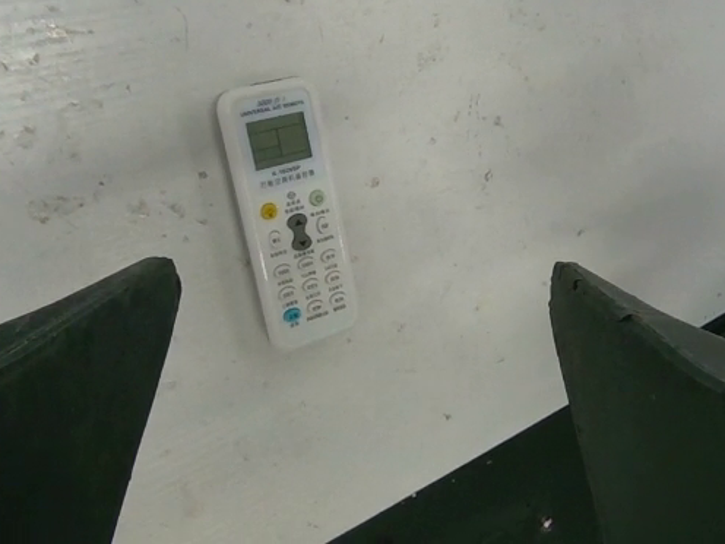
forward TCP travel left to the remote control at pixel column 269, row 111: 137mm
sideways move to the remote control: left by 50mm
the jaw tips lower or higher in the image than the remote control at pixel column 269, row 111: lower
